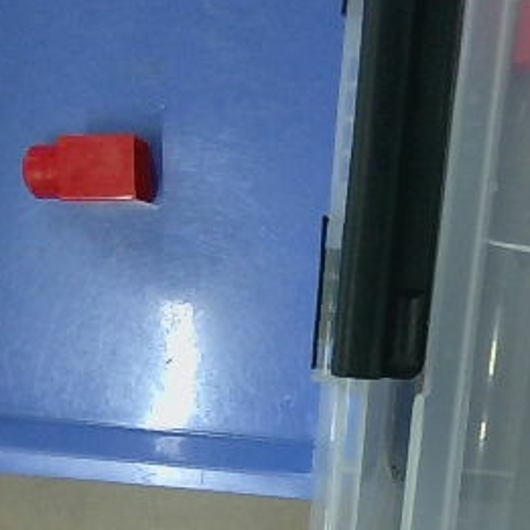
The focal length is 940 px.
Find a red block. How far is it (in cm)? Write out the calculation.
Pixel: (80, 167)
Edges: (23, 167), (155, 167)
Span in pixels = 155 - 23 = 132 px
Actual span: about 6.3 cm
Distance = focal length * actual span / span in pixels = 940 * 6.3 / 132 = 44.9 cm
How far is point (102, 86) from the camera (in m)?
0.47
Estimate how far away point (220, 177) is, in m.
0.48
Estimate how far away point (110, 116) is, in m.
0.48
